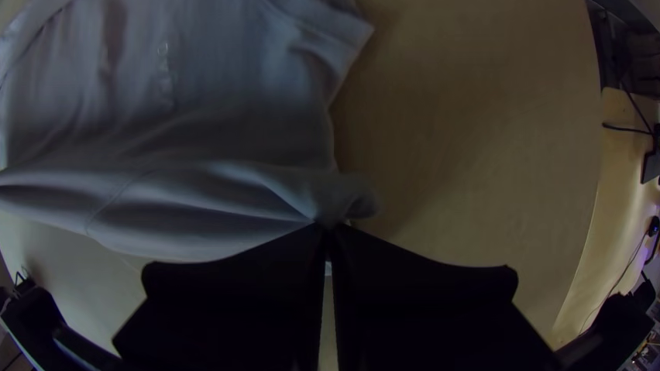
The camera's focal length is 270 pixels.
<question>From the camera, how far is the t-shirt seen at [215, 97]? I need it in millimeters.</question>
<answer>Maybe 156 millimeters.</answer>
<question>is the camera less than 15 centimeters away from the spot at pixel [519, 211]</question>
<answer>no</answer>
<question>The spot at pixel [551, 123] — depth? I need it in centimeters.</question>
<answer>17.7 centimeters, roughly.</answer>
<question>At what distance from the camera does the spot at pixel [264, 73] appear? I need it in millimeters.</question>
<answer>151 millimeters, roughly.</answer>
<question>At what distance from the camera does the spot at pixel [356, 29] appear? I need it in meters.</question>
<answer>It's 0.146 meters away.</answer>
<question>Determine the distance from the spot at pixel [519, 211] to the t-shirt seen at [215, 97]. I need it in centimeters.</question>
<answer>They're about 26.5 centimeters apart.</answer>
